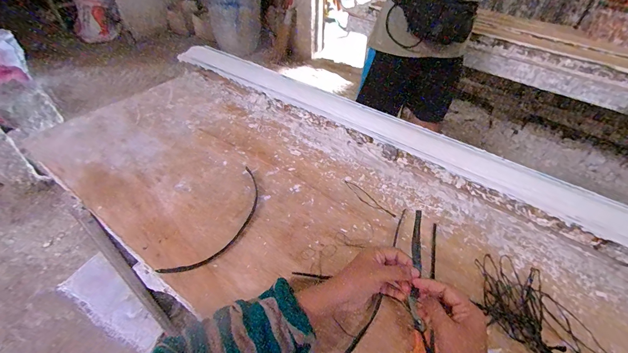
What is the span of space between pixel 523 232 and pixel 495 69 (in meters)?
0.901

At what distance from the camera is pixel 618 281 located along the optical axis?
49.0cm

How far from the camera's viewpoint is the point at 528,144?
2000 mm

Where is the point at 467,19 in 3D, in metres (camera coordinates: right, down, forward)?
(0.493, -0.504, 0.974)

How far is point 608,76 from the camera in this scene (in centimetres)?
105.1

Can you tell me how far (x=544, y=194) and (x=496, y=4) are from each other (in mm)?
1897

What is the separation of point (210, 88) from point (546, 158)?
211.4 cm

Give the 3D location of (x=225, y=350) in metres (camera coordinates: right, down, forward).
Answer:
(-0.105, 0.206, 0.359)

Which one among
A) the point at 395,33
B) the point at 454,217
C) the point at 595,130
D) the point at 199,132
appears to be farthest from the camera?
the point at 595,130

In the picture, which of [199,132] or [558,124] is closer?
[199,132]

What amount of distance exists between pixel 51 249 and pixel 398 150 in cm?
167.5

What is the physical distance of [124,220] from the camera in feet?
1.818

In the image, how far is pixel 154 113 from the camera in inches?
31.51

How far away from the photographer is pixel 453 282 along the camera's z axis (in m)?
0.483

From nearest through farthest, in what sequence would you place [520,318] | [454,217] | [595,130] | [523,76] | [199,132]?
[520,318], [454,217], [199,132], [523,76], [595,130]

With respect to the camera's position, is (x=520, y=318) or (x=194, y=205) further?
(x=194, y=205)

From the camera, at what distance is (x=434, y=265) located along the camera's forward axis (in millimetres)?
505

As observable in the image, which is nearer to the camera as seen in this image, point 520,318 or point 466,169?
point 520,318

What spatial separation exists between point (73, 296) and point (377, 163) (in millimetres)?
1387

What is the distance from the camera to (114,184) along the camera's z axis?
608 mm

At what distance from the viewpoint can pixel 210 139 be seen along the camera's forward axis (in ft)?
2.385

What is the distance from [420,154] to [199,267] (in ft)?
1.536

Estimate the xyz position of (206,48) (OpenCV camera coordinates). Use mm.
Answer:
(-343, -408, 968)
